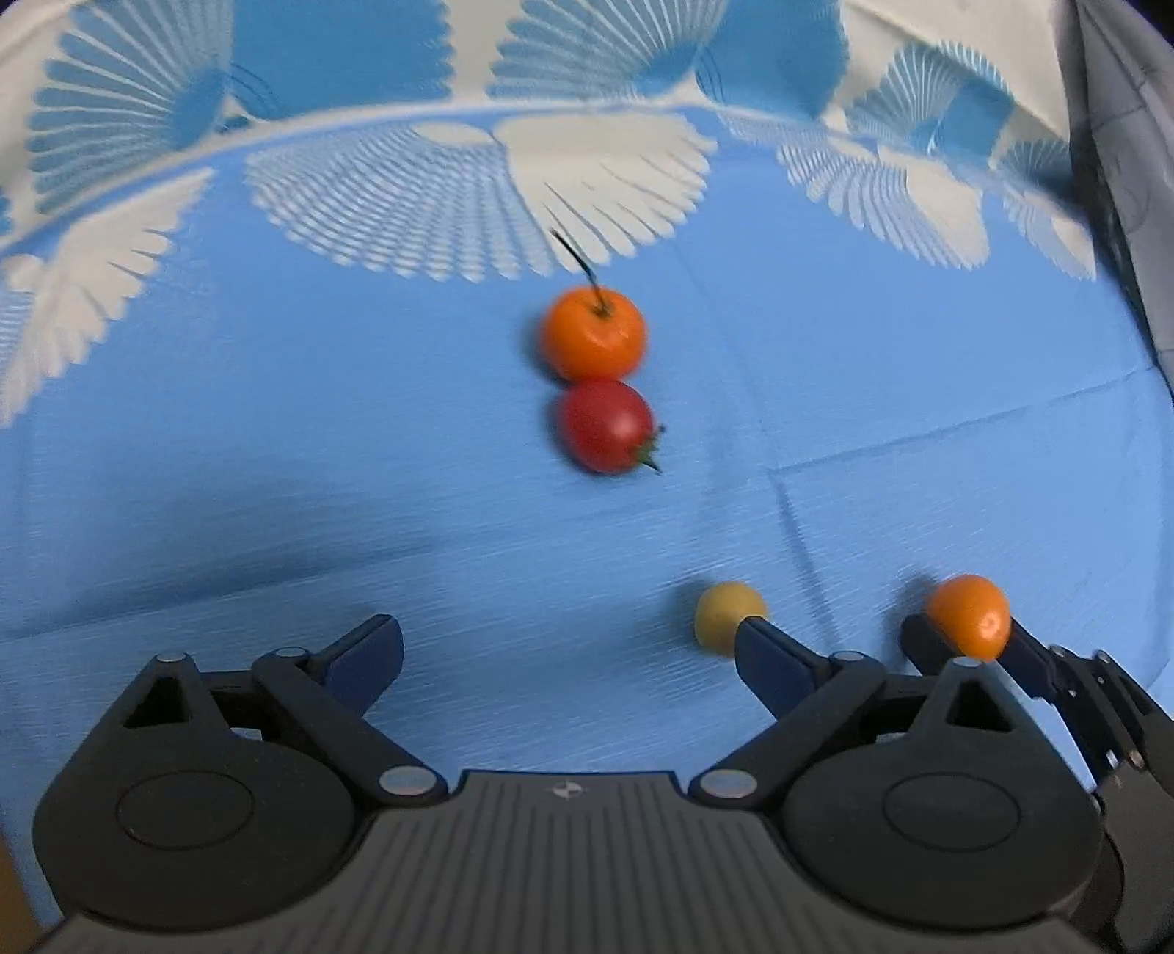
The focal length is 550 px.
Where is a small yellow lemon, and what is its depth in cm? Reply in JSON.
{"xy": [723, 604], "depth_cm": 16.2}
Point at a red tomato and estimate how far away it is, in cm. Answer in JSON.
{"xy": [609, 432], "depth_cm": 17.5}
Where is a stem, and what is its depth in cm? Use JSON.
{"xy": [564, 243], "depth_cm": 22.8}
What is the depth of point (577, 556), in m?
0.18
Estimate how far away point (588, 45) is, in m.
0.25
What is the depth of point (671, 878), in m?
0.04
